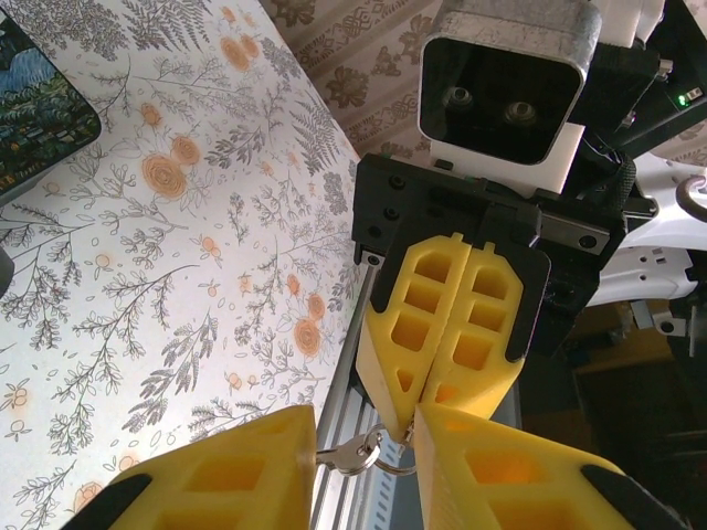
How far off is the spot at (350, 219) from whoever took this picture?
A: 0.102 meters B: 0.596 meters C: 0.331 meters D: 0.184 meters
B
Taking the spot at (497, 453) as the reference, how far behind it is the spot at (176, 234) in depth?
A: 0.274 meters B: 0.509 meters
A
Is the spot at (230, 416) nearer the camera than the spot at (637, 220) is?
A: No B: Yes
A
